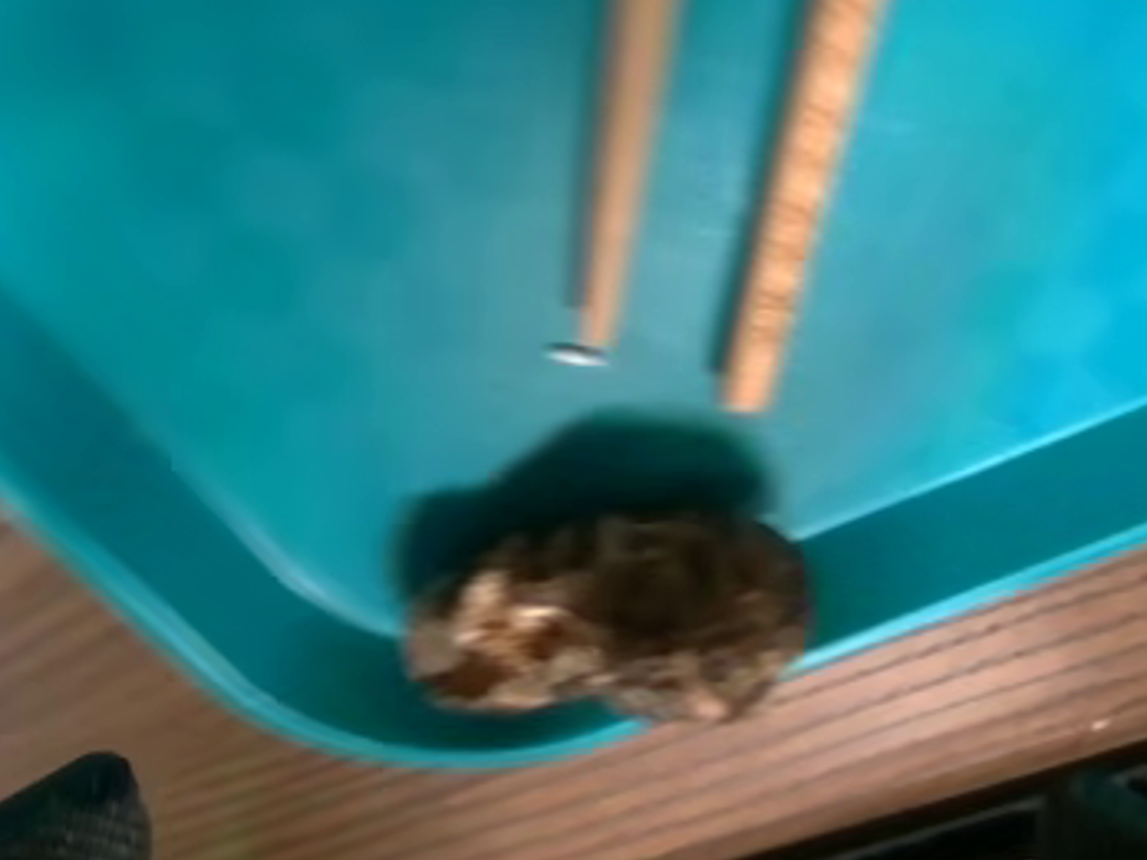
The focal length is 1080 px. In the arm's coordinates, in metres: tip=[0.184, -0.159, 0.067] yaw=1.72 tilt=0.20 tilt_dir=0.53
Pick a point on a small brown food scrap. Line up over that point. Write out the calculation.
Small brown food scrap: at (634, 611)
Going straight down, the gripper lands at: (554, 365)
Offset right in the image ≈ 0.010 m
Offset up in the image ≈ -0.026 m
Image right, in the arm's axes = (cos(yaw), sin(yaw)) = (cos(1.72), sin(1.72)) = (-0.149, 0.989)
Image up, in the arm's axes = (-sin(yaw), cos(yaw)) = (-0.989, -0.149)
Move = offset right × image right + offset up × image up = 0.010 × (-0.149, 0.989) + (-0.026) × (-0.989, -0.149) = (0.024, 0.014) m
New position = tip + move = (0.184, -0.159) + (0.024, 0.014) = (0.208, -0.145) m
Distance to move = √(0.024² + 0.014²) = 0.028 m
Lined up before moving (within 0.02 m)? 0.028 ≥ 0.02, so no
